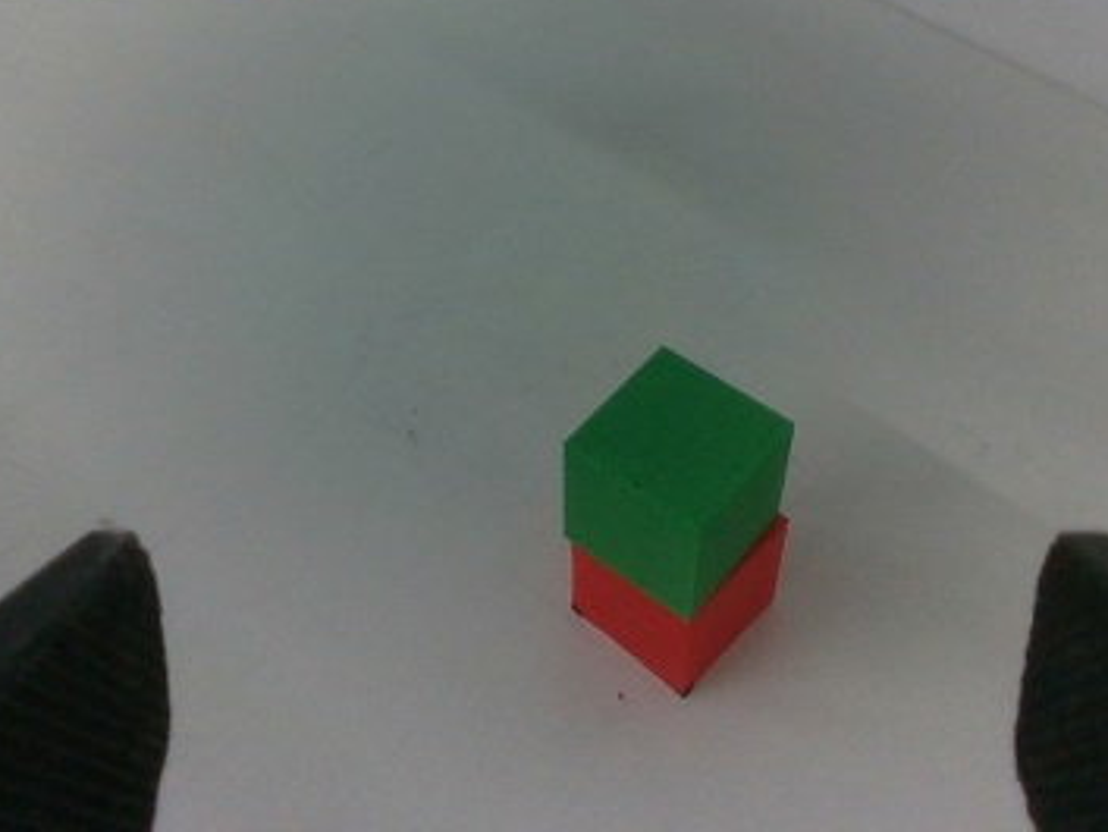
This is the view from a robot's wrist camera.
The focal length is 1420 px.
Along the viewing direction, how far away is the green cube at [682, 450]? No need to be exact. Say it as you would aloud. Forty-one centimetres
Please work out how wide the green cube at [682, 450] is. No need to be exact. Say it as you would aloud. Six centimetres
